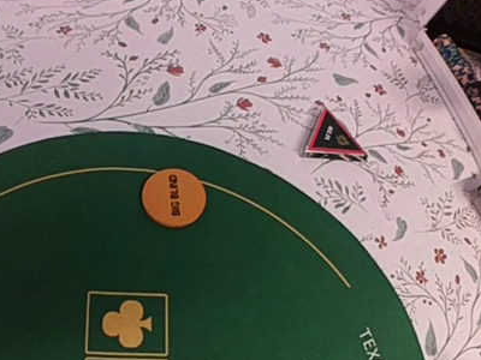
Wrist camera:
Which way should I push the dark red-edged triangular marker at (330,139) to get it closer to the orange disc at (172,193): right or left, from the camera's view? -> left
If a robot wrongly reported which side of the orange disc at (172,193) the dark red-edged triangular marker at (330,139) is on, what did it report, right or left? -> left
